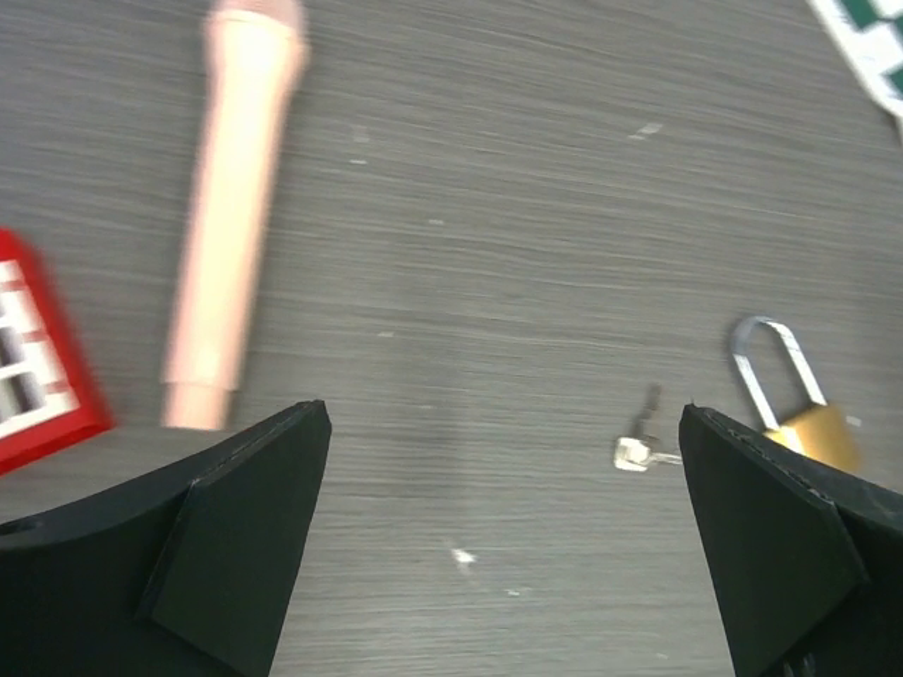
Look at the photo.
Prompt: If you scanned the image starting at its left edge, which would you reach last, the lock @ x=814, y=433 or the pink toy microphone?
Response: the lock

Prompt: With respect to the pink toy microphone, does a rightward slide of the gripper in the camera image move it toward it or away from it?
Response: away from it

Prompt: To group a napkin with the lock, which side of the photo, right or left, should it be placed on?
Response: right

